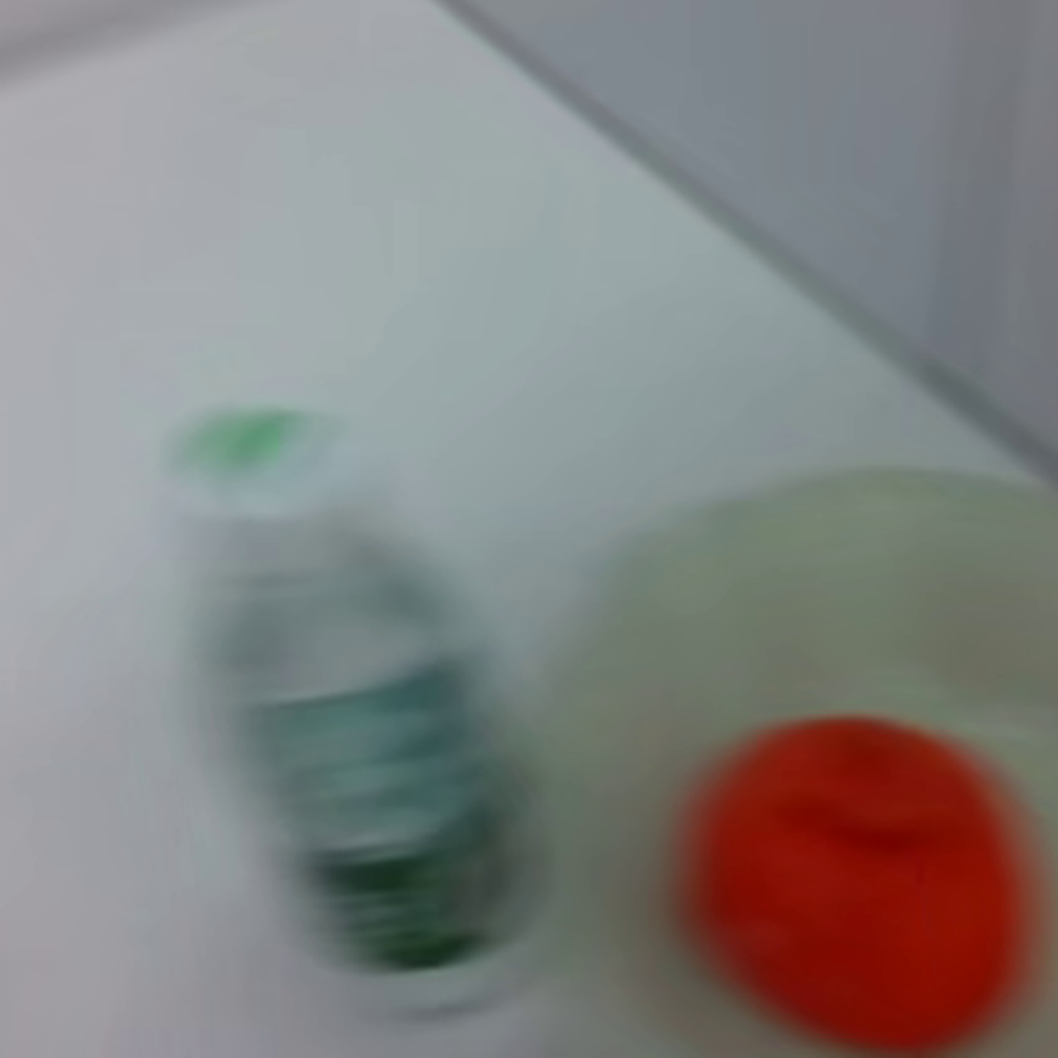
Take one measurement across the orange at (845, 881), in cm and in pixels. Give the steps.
Real size ≈ 8.2 cm
Opposite edges: (684, 874), (1032, 890)
Size in the image = √((1032 - 684)² + (890 - 874)²) = 348 px
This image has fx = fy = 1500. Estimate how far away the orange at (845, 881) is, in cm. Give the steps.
Distance = focal length × real size / size in the image = 1500 × 8.2 / 348 = 35.3 cm
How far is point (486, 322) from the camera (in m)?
0.562
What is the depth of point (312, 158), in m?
0.633
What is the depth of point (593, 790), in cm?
39.2
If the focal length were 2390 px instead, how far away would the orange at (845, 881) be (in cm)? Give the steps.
Distance = focal length × real size / size in the image = 2390 × 8.2 / 348 = 56.3 cm
